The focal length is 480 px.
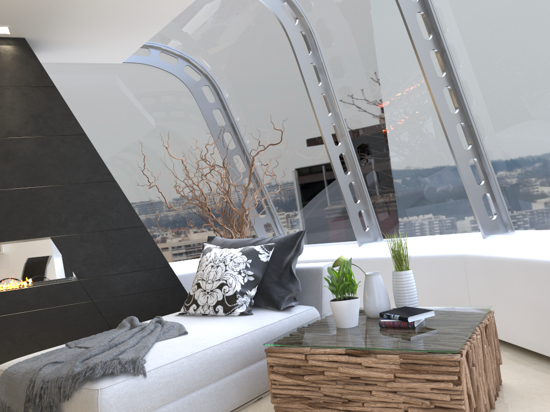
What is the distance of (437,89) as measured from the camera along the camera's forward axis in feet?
11.8

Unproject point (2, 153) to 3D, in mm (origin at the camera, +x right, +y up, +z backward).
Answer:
(-2275, 442, -3984)

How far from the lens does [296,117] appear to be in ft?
16.4

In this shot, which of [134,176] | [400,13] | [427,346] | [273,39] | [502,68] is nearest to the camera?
[427,346]

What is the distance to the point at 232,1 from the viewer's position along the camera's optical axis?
4.55 m

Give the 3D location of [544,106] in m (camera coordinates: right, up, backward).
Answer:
(1.68, 0.62, -2.98)

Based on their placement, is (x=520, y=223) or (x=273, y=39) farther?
(x=273, y=39)

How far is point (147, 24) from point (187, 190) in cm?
193

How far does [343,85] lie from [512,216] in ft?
6.09

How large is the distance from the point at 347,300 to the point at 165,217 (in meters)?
3.25

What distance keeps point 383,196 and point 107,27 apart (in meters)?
2.92

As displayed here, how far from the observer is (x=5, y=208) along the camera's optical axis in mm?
3956

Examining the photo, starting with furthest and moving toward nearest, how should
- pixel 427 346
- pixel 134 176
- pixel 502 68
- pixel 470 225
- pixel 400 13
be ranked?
pixel 134 176 > pixel 470 225 > pixel 400 13 > pixel 502 68 > pixel 427 346

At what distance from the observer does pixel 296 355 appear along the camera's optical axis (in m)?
2.32

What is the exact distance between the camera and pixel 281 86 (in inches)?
196

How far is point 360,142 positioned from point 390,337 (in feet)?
8.53

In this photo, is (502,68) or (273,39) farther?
(273,39)

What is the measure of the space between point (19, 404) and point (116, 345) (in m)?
0.50

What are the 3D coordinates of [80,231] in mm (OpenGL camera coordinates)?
(-1695, -223, -4158)

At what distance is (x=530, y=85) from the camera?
9.88ft

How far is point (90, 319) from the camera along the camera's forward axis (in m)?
4.13

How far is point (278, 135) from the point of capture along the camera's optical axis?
526cm
